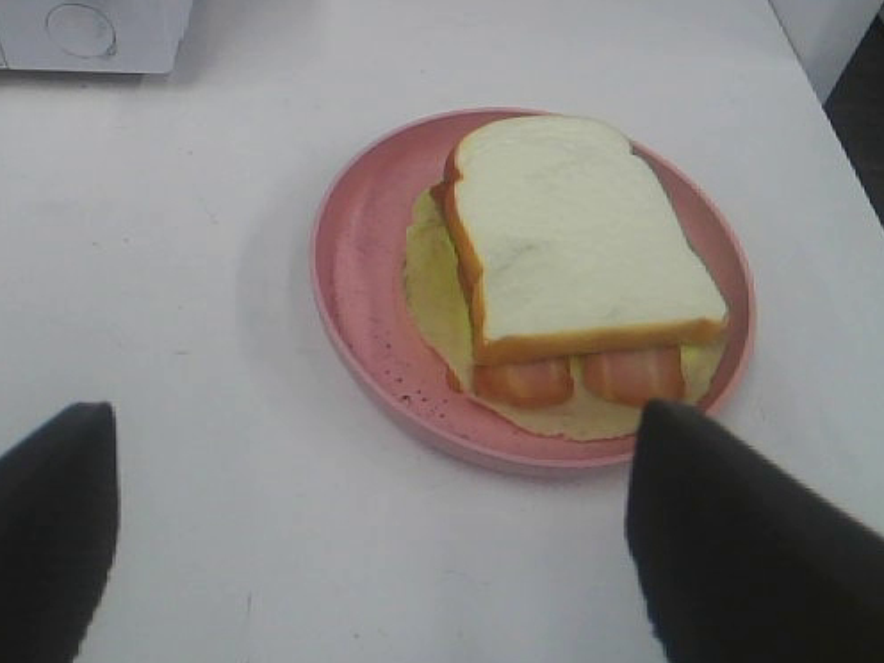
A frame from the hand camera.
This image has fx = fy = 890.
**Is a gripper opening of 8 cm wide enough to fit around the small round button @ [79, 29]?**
yes

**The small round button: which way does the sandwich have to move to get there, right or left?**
left

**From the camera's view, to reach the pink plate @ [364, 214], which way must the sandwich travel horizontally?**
left

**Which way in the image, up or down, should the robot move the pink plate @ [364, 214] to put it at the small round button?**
up

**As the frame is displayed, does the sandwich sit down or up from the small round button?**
down

